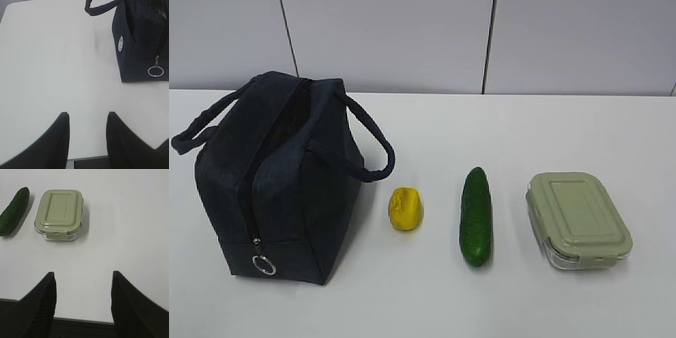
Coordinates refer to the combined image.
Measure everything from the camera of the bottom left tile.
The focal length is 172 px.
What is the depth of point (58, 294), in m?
0.343
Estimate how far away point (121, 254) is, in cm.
39.4
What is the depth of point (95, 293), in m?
0.343
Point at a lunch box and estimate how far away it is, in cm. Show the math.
Position in the image: (60, 213)
Edges: (36, 213), (82, 216)
Size in the image = √((82 - 36)² + (216 - 213)²) = 46 px
Physical size ≈ 10.6 cm
Depth = focal length × physical size / size in the image = 172 × 10.6 / 46 = 39.6 cm
